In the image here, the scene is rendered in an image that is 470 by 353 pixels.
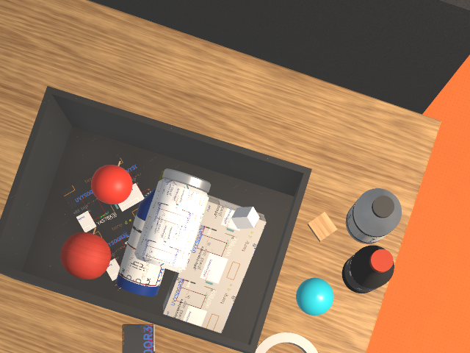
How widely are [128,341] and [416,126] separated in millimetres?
556

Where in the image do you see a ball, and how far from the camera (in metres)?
[314,296], 1.683 metres

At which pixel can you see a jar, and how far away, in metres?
(173, 220), 1.560 metres

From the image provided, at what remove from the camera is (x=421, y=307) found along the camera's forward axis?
254.2 centimetres

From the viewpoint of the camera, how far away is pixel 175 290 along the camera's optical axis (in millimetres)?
1669

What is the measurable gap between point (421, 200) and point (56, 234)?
3.564ft

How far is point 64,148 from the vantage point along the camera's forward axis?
1.77 m

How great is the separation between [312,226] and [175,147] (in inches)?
9.78

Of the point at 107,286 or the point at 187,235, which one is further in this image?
the point at 107,286

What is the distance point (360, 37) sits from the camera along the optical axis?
1.91 m

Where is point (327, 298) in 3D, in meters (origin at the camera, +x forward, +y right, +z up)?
(1.688, 0.137, -0.180)

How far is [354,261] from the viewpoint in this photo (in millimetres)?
1604

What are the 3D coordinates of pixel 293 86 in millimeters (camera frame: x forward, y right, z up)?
(1792, 92, 142)

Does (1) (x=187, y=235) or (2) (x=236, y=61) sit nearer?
(1) (x=187, y=235)

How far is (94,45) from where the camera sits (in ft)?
5.91

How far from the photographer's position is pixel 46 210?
1753 millimetres

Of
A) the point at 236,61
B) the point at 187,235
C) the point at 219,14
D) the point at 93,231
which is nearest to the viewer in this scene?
the point at 187,235

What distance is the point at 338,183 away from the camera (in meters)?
1.77

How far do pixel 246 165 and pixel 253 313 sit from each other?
24.9 cm
